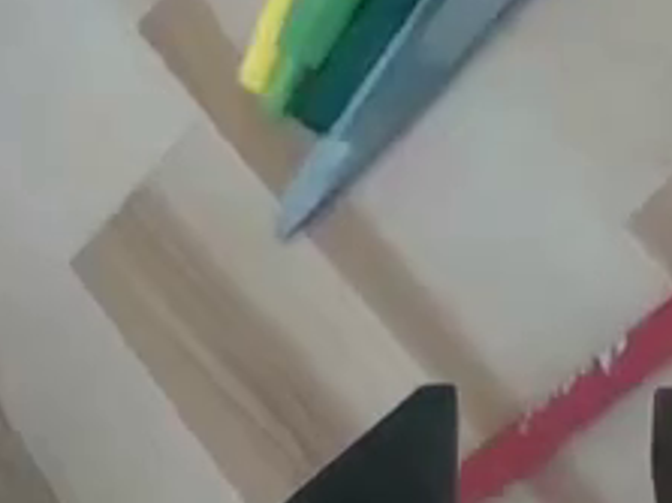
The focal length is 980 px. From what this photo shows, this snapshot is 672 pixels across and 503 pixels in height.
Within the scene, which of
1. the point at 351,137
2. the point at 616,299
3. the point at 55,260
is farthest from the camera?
the point at 55,260

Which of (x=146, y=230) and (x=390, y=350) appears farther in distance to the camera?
(x=146, y=230)

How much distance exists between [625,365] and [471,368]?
0.091 ft

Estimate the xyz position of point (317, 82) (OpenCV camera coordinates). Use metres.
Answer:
(-0.003, -0.031, 0.182)

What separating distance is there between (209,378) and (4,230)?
0.059 meters

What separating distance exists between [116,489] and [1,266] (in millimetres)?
54

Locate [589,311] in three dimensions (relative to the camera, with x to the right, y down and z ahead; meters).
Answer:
(0.043, 0.010, 0.163)

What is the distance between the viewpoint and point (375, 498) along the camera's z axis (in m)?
0.076

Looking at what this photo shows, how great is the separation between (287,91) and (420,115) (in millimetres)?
24

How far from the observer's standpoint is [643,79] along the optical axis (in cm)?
16.3

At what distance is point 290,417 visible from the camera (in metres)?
0.185

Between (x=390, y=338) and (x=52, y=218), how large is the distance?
80 millimetres

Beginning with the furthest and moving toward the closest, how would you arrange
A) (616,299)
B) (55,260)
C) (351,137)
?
(55,260) → (351,137) → (616,299)

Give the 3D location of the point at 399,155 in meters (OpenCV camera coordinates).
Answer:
(0.012, -0.018, 0.181)

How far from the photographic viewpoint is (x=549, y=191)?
0.551 feet

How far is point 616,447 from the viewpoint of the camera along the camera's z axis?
159 millimetres

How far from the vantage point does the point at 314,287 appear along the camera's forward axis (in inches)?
7.31

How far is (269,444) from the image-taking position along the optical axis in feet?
0.613

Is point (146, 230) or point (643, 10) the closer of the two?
point (643, 10)

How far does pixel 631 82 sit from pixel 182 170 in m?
0.089

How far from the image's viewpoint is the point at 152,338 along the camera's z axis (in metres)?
0.200

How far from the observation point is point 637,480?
157 millimetres

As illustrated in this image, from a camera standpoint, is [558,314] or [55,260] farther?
[55,260]
